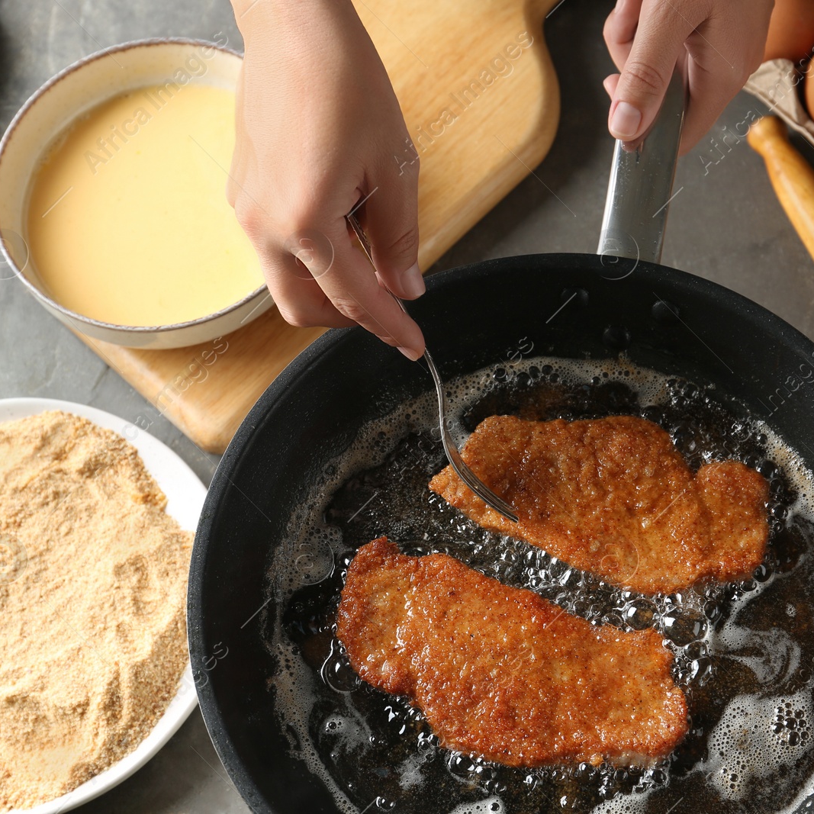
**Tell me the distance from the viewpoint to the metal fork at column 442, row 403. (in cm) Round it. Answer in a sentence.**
The distance from the camera to the metal fork at column 442, row 403 is 51cm.

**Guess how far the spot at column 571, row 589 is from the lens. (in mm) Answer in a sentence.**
In this image, the depth of the spot at column 571, row 589 is roughly 530mm.

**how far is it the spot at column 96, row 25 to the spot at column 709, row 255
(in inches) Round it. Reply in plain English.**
Straight-line distance, the spot at column 96, row 25 to the spot at column 709, row 255: 13in.

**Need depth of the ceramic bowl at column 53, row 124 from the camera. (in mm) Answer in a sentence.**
Seen from the camera, the ceramic bowl at column 53, row 124 lies at a depth of 588mm.

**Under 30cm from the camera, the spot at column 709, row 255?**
no

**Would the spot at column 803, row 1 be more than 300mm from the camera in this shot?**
yes

